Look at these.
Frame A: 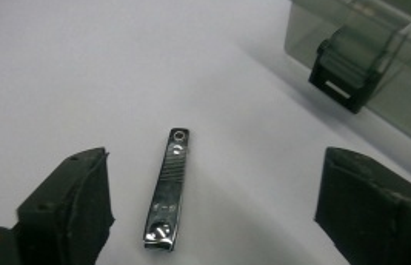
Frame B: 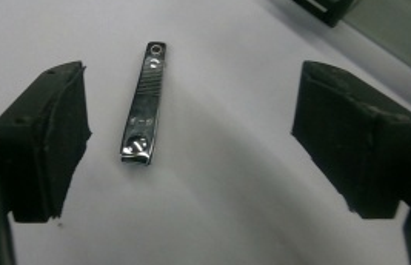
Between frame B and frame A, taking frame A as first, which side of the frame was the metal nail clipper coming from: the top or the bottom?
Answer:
The bottom
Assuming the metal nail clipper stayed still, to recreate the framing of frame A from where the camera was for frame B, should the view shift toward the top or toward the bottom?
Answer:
Toward the top
